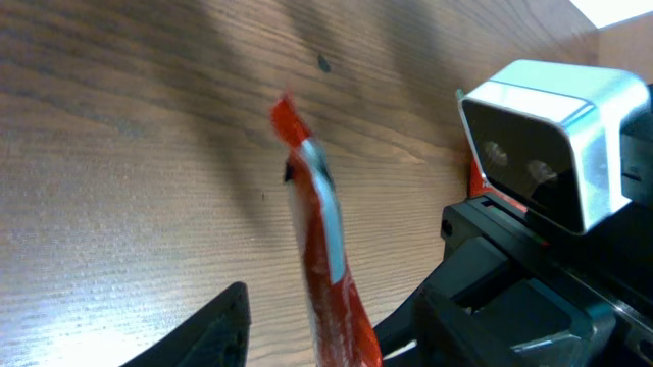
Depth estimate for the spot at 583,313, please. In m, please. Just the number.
0.096

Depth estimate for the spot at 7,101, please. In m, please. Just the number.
0.164

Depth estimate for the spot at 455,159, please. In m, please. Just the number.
0.403

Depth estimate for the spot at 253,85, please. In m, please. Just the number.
0.244

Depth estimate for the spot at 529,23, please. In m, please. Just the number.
0.539

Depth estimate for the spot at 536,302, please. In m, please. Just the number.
0.100

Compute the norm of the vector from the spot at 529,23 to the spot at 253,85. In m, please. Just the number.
0.520

